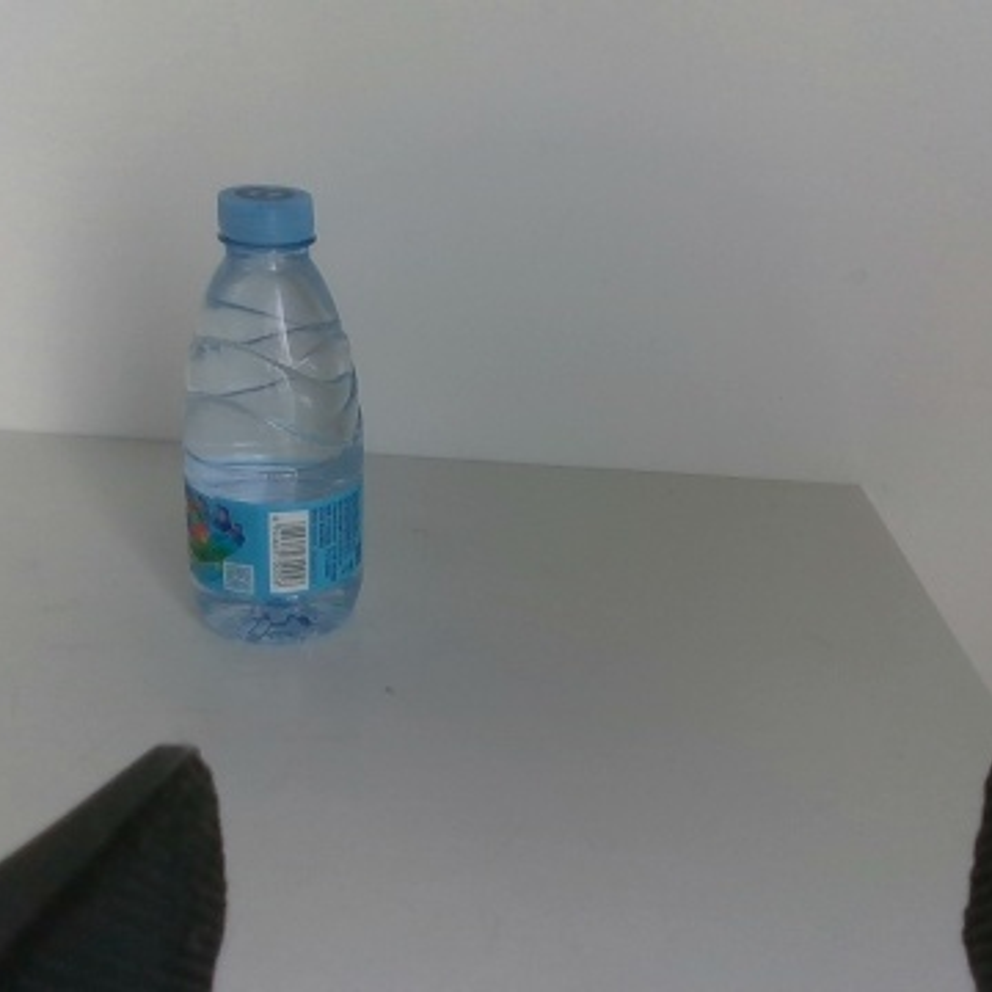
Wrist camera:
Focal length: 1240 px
Prompt: remaining TCP advance to the bottle near 274,417?
A: 73.4 cm B: 33.9 cm
Response: B

Prompt: How much lateral travel brings the tool tip in line with the bottle near 274,417?
A: 10.6 cm left B: 10.6 cm right
Response: A

